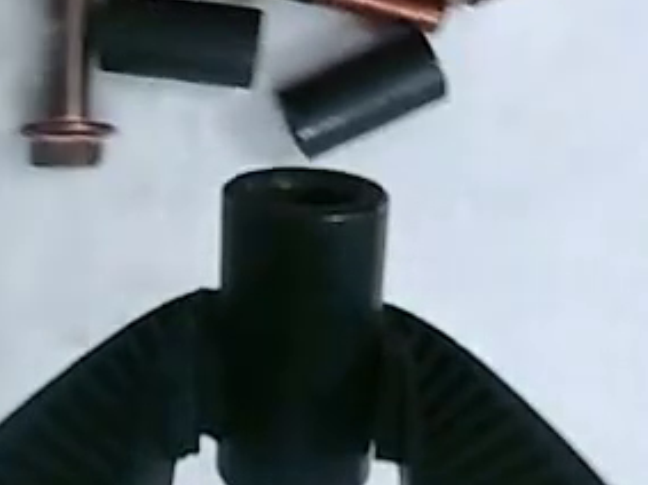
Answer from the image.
[request] What's the depth to the upright black sleeve at (298,296)?
A. 18.0cm
B. 40.0cm
C. 26.9cm
D. 12.1cm
[reply] D. 12.1cm
[request] I want to know how far pixel (74,115) is from the camera.
A. 22.1cm
B. 195.2cm
C. 45.6cm
D. 94.4cm
[reply] A. 22.1cm
[request] What's the range from the camera to pixel (28,236)?
A. 45.1cm
B. 23.2cm
[reply] B. 23.2cm
[request] Looking at this photo, what's the depth of pixel (120,49)?
A. 21.5cm
B. 34.7cm
[reply] A. 21.5cm
[request] Straight-line distance, the upright black sleeve at (298,296) to pixel (182,140)?
A. 11.8cm
B. 7.2cm
C. 19.5cm
[reply] A. 11.8cm
